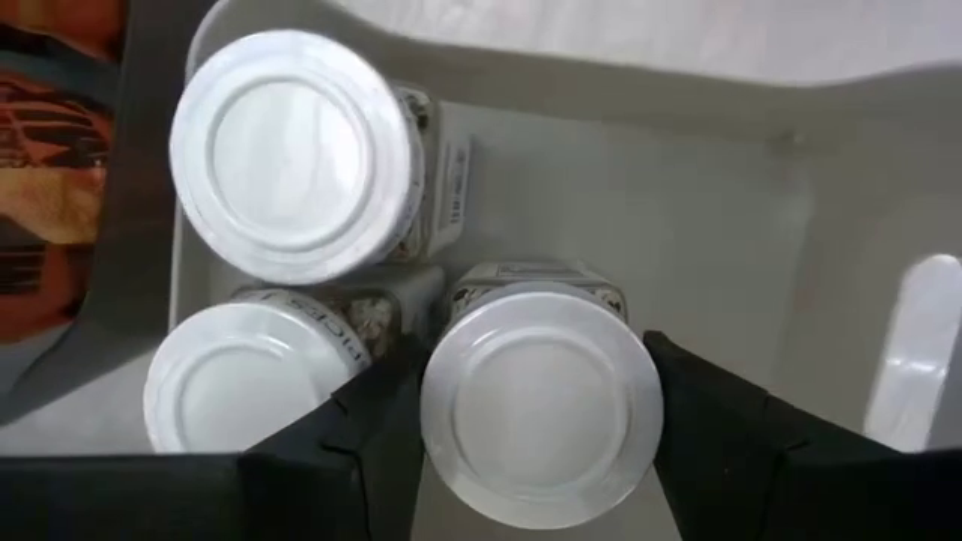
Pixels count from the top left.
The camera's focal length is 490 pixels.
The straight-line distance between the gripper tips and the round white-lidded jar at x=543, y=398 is 23 millimeters.
